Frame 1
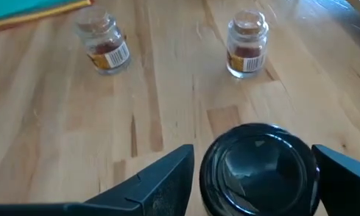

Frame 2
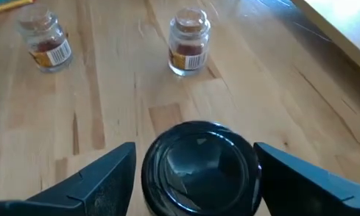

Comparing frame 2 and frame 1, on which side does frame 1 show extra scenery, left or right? left
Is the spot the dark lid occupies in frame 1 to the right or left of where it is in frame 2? right
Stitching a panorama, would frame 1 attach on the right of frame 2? no
